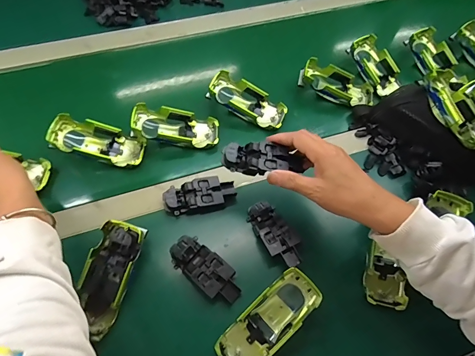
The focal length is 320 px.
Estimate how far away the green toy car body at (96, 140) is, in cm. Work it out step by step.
Endpoints: (49, 127), (144, 154)
Actual size ≈ 15.0 cm
Apparent size = √((144 − 49)² + (154 − 127)²) = 99 px
Distance from the camera = focal length × actual size ÷ apparent size = 320 × 15.0 ÷ 99 = 48.5 cm
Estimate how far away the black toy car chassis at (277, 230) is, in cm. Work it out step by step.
Endpoints: (254, 204), (299, 264)
Actual size ≈ 10.2 cm
Apparent size = √((299 − 254)² + (264 − 204)²) = 75 px
Distance from the camera = focal length × actual size ÷ apparent size = 320 × 10.2 ÷ 75 = 43.5 cm
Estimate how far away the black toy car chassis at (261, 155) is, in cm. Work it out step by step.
Endpoints: (221, 162), (306, 158)
Actual size ≈ 10.5 cm
Apparent size = √((306 − 221)² + (162 − 158)²) = 85 px
Distance from the camera = focal length × actual size ÷ apparent size = 320 × 10.5 ÷ 85 = 39.5 cm
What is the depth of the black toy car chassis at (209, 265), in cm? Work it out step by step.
Endpoints: (174, 243), (238, 297)
Actual size ≈ 10.6 cm
Apparent size = √((238 − 174)² + (297 − 243)²) = 84 px
Distance from the camera = focal length × actual size ÷ apparent size = 320 × 10.6 ÷ 84 = 40.4 cm
